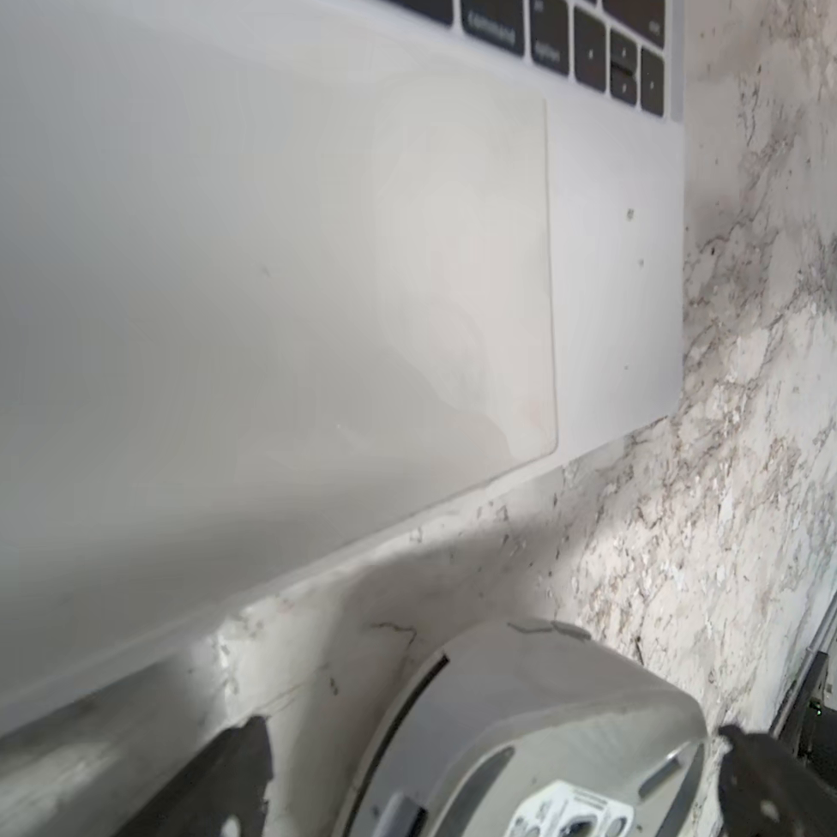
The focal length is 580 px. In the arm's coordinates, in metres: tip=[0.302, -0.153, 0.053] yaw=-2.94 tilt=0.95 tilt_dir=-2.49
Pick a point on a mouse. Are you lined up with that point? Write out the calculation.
Mouse: pixel (518, 779)
Spot straight below the gripper: (401, 708)
Error right in the image ≈ 0.011 m
Error up in the image ≈ -0.010 m
Image right, in the arm's axes = (cos(yaw), sin(yaw)) = (cos(-2.94), sin(-2.94)) = (-0.980, -0.200)
Image up, in the arm's axes = (-sin(yaw), cos(yaw)) = (0.200, -0.980)
Move = error right × image right + error up × image up = 0.011 × (-0.980, -0.200) + (-0.010) × (0.200, -0.980) = (-0.013, 0.008) m
Goal = tip + move = (0.302, -0.153) + (-0.013, 0.008) = (0.289, -0.145) m
Distance to move = √((-0.013)² + 0.008²) = 0.015 m
Lined up (within 0.02 m)? 0.015 < 0.02, so yes
